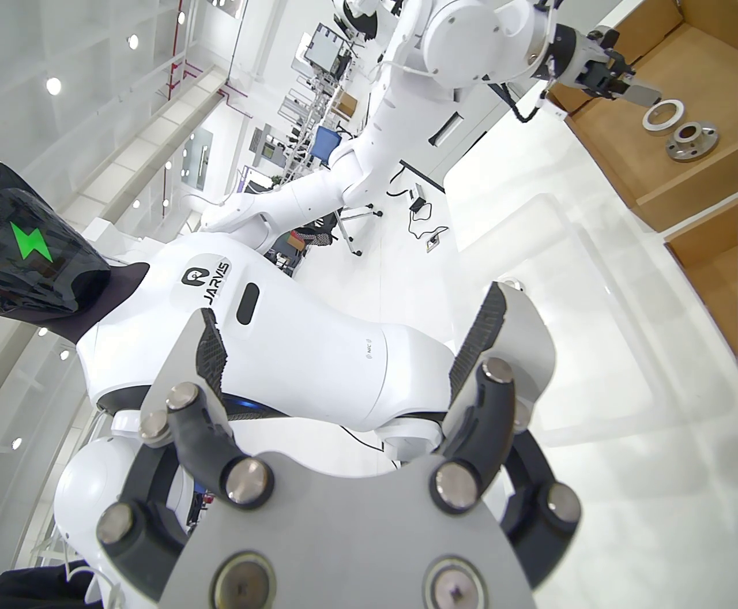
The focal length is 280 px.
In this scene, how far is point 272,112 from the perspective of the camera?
535.5 cm

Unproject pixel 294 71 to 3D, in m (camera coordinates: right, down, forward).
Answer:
(-1.011, -3.915, 4.640)

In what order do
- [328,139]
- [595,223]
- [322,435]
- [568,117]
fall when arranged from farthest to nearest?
1. [328,139]
2. [322,435]
3. [568,117]
4. [595,223]

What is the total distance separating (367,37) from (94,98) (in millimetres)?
4676

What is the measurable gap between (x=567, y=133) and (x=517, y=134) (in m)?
0.133

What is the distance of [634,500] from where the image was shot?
244 millimetres

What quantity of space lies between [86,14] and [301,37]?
2916 millimetres

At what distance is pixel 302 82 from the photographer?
187.07 inches

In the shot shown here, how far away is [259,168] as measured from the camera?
525.4 centimetres

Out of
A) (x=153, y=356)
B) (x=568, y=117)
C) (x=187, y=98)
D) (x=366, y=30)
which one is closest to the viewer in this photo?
(x=153, y=356)

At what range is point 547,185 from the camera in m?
0.471

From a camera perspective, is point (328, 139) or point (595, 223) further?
point (328, 139)

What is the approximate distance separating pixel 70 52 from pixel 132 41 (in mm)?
1161

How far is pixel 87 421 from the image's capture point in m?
4.358

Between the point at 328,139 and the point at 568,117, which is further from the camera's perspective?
the point at 328,139

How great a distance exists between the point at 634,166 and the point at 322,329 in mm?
521

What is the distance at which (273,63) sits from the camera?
15.381 ft

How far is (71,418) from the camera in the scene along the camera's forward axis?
165.12 inches

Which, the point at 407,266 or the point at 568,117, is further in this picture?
the point at 407,266

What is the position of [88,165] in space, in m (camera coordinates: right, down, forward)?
(-4.156, -2.076, 4.145)

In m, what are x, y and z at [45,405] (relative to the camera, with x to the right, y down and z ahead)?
(-4.778, 1.697, 4.041)

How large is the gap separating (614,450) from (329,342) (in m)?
0.389

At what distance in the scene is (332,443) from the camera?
6.883 ft
